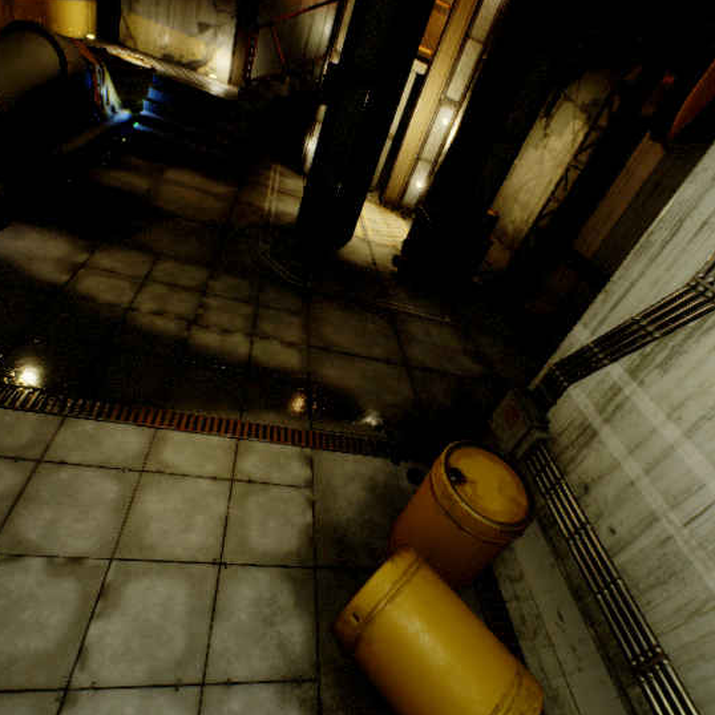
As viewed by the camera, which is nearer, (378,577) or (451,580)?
(378,577)

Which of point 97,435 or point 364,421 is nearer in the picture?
point 97,435

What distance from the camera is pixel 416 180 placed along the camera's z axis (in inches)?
486

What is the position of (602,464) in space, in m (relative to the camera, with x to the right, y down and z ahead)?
(2.09, 0.91, 3.62)

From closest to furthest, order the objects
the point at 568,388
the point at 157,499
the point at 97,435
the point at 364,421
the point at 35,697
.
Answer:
the point at 35,697 → the point at 157,499 → the point at 97,435 → the point at 568,388 → the point at 364,421

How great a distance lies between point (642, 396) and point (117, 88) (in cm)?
1288

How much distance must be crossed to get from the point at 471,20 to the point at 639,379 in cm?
1070

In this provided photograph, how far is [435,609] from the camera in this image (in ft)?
9.13

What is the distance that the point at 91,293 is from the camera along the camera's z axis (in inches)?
205

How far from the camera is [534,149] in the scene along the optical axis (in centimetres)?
1119

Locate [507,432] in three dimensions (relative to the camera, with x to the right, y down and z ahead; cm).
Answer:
(161, 80, 457)

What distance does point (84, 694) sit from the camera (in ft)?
8.36

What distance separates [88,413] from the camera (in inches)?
155

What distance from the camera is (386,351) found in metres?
6.41

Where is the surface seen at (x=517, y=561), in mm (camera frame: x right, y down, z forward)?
(1550, 1967, 4139)

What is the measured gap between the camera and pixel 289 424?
4.65m

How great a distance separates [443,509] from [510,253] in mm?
9784

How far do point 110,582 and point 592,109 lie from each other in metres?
11.9

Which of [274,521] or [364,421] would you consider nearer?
[274,521]

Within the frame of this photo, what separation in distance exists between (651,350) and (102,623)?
4.41 m

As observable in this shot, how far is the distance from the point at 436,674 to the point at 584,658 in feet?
5.47

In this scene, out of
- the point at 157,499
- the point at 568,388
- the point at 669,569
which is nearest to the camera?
the point at 669,569

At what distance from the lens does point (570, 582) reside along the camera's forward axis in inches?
146
